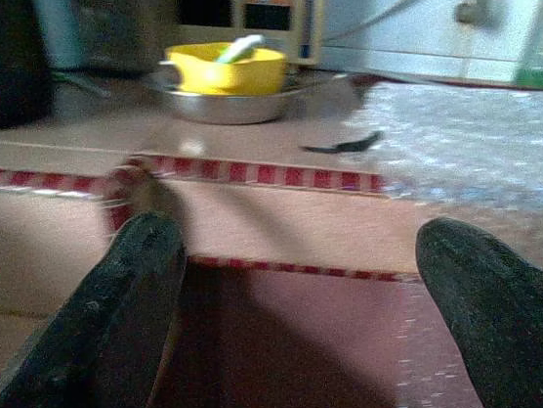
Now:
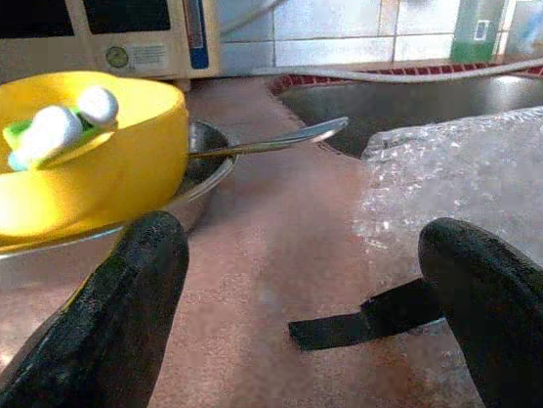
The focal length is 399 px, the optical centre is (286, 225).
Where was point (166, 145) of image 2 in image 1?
[271, 72]
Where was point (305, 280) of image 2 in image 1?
[318, 139]
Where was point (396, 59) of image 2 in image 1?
[466, 76]
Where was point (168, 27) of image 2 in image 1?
[287, 29]
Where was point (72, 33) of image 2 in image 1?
[232, 26]
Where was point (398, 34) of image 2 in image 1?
[470, 57]
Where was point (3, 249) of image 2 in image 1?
[205, 94]
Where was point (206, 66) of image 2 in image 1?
[308, 57]
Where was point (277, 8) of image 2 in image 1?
[373, 25]
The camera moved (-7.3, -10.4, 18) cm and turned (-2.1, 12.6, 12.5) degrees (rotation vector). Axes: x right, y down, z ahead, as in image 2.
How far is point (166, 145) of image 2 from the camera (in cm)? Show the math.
Same point in image 1: (271, 72)
Lens distortion: small
Without the rotation = (271, 72) rotated by (2.1, -12.6, -12.5) degrees = (144, 65)
Disparity in y = 65 − 145 = -80 px
Pixels from centre = 65 − 225 = -160 px
Depth = (focal length × move down − pixels from centre × move ahead) / disparity = (399 × (-10.4) − (-160) × 18) / (-80) = (-4149.6 − (-2880)) / (-80) = -1269.6 / (-80) = 15.9 cm
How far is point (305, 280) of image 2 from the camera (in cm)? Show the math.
Same point in image 1: (318, 139)
Lens distortion: small
Without the rotation = (318, 139) rotated by (2.1, -12.6, -12.5) degrees = (209, 127)
Disparity in y = 127 − 280 = -153 px
Pixels from centre = 127 − 225 = -98 px
Depth = (focal length × move down − pixels from centre × move ahead) / disparity = (399 × (-10.4) − (-98) × 18) / (-153) = (-4149.6 − (-1764)) / (-153) = -2385.6 / (-153) = 15.6 cm
